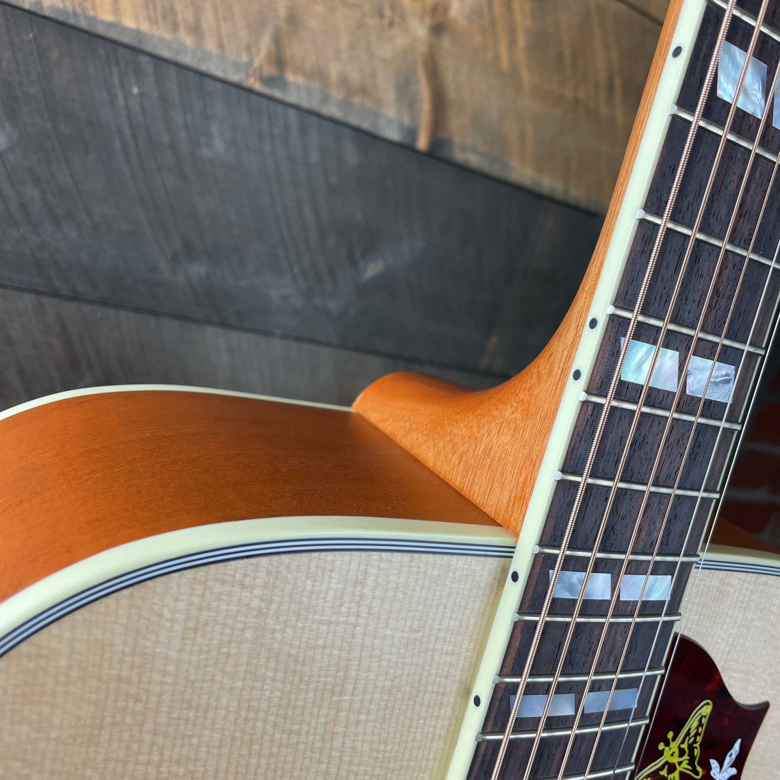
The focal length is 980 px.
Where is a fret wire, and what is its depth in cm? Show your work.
Position in the image: (564, 732)
Edge pixels: (476, 739), (648, 722)
Span in pixels = sqrt((648 - 476)^2 + (739 - 722)^2) = 173 px
Physical span: about 5.3 cm
Depth = focal length * physical span / span in pixels = 980 * 5.3 / 173 = 30.0 cm
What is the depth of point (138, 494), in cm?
27.2
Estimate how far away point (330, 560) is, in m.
0.27
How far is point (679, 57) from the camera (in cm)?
26.3
